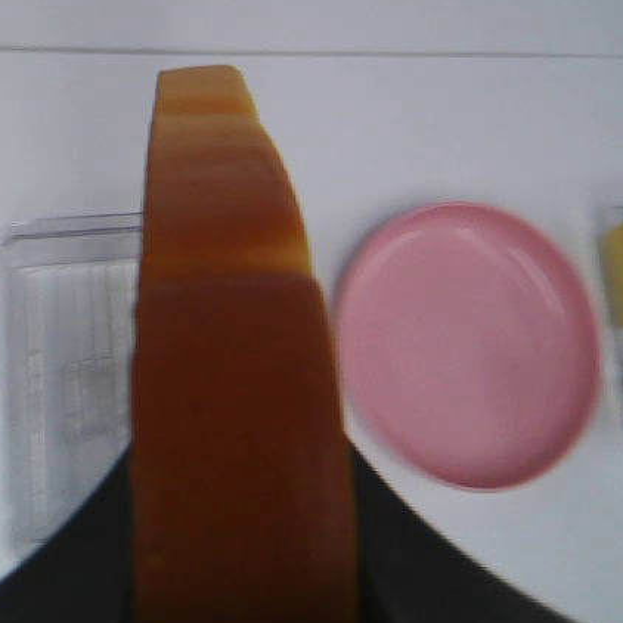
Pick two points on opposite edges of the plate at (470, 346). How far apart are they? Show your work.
Physical size ≈ 19.7 cm
Edge pixels: (467, 204), (467, 486)
Apparent size = 486 - 204 = 282 px
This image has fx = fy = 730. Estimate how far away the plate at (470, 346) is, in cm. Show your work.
Distance from the camera = focal length · physical size / apparent size = 730 · 19.7 / 282 = 51.0 cm
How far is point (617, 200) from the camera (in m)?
0.582
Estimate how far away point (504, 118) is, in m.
0.581
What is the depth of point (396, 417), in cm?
50.3
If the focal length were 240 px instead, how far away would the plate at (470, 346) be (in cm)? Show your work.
Distance from the camera = focal length · physical size / apparent size = 240 · 19.7 / 282 = 16.8 cm
